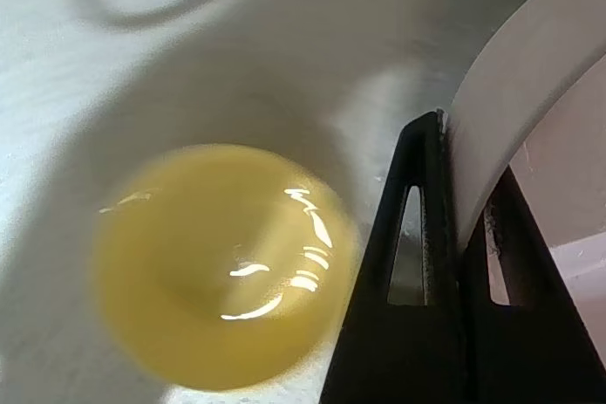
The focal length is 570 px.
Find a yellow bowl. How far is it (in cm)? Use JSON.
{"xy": [219, 267], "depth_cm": 30.6}
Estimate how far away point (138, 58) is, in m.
0.286
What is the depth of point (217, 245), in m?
0.304
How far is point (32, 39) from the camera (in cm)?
27.3
